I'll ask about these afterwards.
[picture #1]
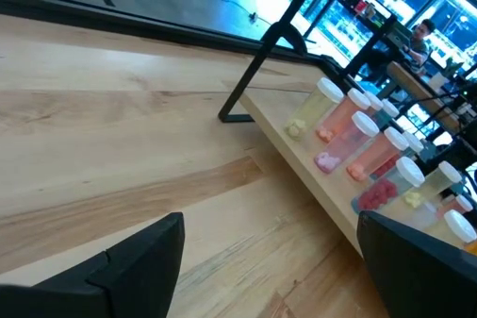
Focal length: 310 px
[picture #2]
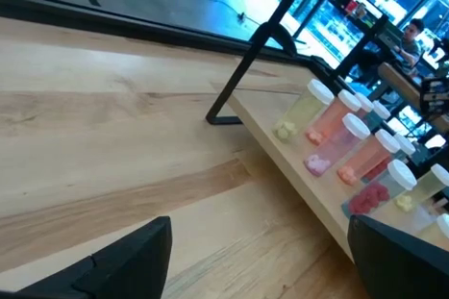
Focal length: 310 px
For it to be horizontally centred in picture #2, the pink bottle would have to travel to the left.
